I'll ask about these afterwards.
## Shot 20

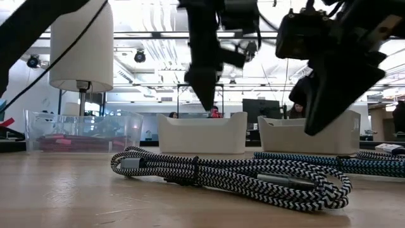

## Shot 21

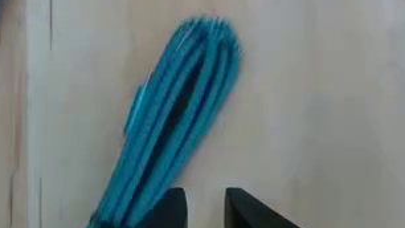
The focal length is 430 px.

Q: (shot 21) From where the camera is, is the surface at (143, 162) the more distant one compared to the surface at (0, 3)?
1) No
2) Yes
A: 1
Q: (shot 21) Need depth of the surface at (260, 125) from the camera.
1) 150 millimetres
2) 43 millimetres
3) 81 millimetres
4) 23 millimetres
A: 1
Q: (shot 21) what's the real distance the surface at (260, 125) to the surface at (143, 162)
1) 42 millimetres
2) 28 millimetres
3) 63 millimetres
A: 1
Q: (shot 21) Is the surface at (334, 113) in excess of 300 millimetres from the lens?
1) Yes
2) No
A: 2
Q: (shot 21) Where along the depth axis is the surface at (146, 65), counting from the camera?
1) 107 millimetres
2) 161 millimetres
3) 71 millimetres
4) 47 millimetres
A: 2
